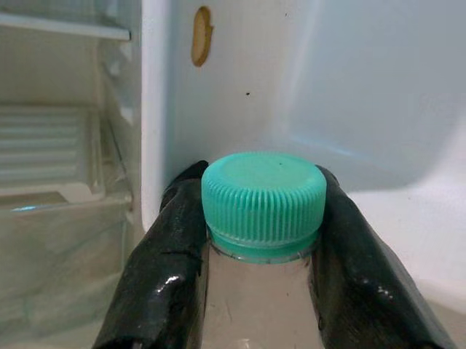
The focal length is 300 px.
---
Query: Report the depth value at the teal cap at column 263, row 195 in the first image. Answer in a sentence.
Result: Relative to the camera, the teal cap at column 263, row 195 in the first image sits at a depth of 6.2 cm.
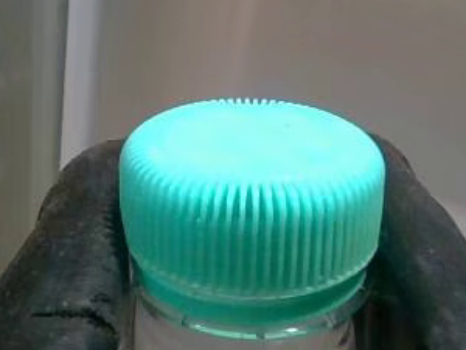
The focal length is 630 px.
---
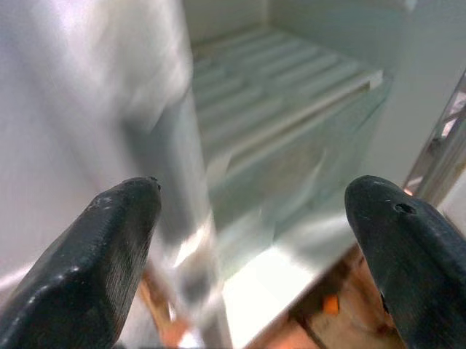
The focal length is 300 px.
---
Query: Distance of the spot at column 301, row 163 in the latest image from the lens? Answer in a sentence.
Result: From the look of it, the spot at column 301, row 163 in the latest image is 40.7 cm from the camera.
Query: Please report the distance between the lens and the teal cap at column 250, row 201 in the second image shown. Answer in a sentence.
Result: Measured from the camera, the teal cap at column 250, row 201 in the second image shown is 6.2 cm away.
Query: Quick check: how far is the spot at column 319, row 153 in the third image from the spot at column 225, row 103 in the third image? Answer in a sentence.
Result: Between the spot at column 319, row 153 in the third image and the spot at column 225, row 103 in the third image, the distance is 17.7 cm.
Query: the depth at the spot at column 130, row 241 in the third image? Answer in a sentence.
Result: Measured from the camera, the spot at column 130, row 241 in the third image is 7.4 cm away.
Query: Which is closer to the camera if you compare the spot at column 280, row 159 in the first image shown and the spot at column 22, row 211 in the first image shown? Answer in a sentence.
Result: The spot at column 280, row 159 in the first image shown and the spot at column 22, row 211 in the first image shown differ in depth, and the closer of them is the spot at column 280, row 159 in the first image shown.
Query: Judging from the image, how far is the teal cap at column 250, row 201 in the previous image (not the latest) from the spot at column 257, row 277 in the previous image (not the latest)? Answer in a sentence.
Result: The segment joining the teal cap at column 250, row 201 in the previous image (not the latest) and the spot at column 257, row 277 in the previous image (not the latest) has a length of 0.8 cm.
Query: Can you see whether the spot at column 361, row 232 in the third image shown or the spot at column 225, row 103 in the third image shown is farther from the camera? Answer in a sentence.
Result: Of the spot at column 361, row 232 in the third image shown and the spot at column 225, row 103 in the third image shown, the more remote from the camera is the spot at column 225, row 103 in the third image shown.
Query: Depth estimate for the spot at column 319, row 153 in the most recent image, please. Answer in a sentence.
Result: From the look of it, the spot at column 319, row 153 in the most recent image is 42.9 cm from the camera.
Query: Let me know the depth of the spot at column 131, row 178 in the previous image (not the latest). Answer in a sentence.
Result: From the lens, the spot at column 131, row 178 in the previous image (not the latest) is about 6.8 cm away.
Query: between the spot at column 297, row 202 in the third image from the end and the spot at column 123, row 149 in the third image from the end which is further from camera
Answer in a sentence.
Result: Between the spot at column 297, row 202 in the third image from the end and the spot at column 123, row 149 in the third image from the end, the more distant from the lens is the spot at column 123, row 149 in the third image from the end.
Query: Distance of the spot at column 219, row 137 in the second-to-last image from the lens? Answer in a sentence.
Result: The spot at column 219, row 137 in the second-to-last image is at a depth of 7.2 cm.
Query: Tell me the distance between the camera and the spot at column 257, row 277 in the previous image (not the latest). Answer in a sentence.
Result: The depth at the spot at column 257, row 277 in the previous image (not the latest) is 6.3 cm.
